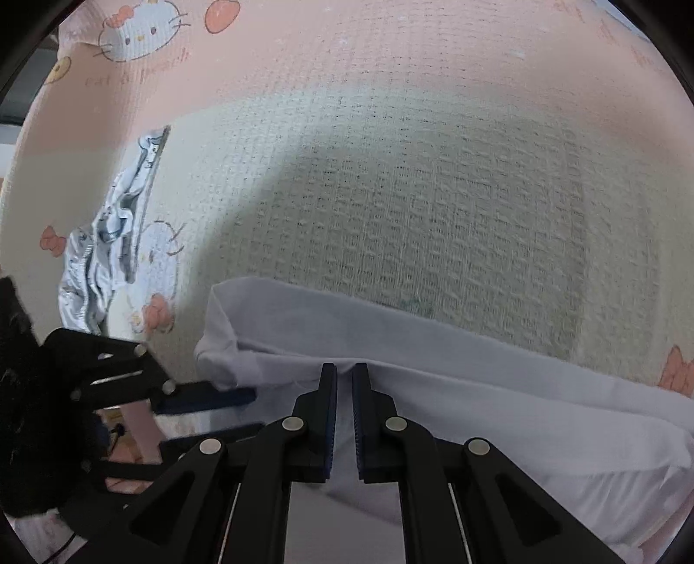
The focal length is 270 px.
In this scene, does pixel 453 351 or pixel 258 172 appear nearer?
pixel 453 351

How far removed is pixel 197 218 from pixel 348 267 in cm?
12.4

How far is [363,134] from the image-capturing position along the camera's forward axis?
12.5 cm

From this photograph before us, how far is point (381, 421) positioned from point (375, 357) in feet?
0.13

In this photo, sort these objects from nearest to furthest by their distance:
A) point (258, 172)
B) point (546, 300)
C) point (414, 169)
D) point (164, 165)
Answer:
point (546, 300) < point (414, 169) < point (258, 172) < point (164, 165)

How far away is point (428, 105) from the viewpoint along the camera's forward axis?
11.1 centimetres

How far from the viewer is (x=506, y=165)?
0.10 metres

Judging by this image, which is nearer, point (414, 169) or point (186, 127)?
point (414, 169)

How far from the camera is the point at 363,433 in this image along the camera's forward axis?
78mm

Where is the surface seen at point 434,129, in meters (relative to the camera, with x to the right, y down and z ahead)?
(0.044, -0.083, 0.111)

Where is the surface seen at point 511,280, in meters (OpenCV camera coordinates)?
(0.072, -0.006, 0.101)

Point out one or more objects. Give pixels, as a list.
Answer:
- crumpled patterned cloth (109, 243)

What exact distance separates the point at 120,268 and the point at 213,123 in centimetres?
16.0

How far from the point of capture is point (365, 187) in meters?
0.12

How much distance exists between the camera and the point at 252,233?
5.83 inches

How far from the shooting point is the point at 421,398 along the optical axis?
11.1 centimetres

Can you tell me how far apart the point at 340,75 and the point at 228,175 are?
101 millimetres

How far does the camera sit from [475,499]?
52 millimetres
